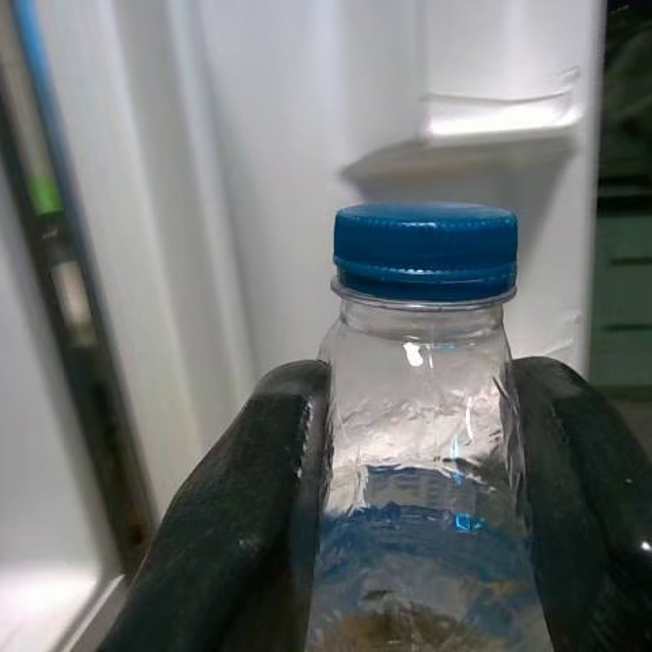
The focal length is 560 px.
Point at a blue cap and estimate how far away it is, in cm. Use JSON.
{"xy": [423, 245], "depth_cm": 7.4}
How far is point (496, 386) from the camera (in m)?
0.087
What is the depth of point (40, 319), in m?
0.299
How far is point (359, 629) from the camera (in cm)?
9.2
